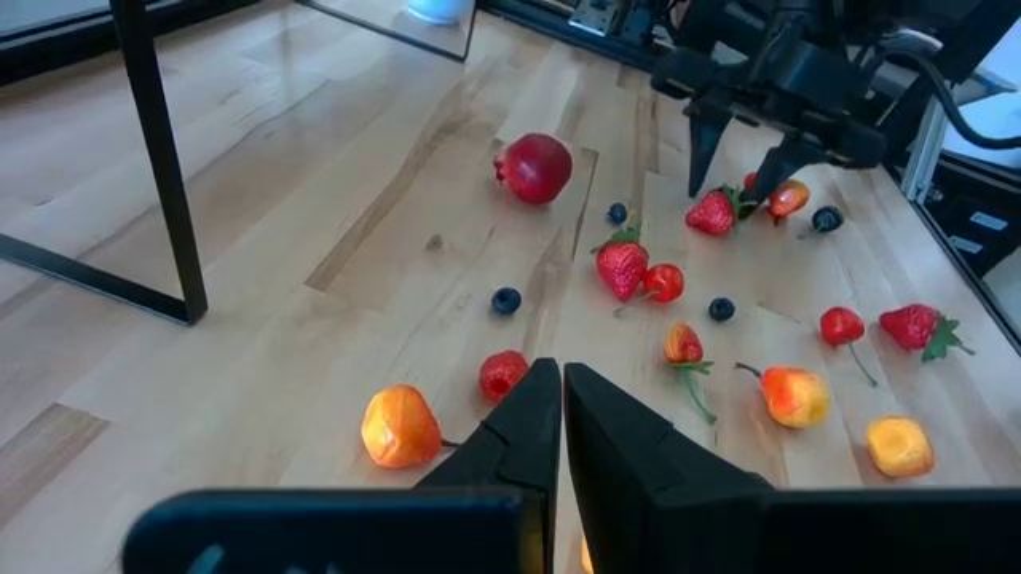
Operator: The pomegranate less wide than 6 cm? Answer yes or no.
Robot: Yes
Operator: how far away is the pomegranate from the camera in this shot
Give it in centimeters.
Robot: It's roughly 36.1 cm from the lens.
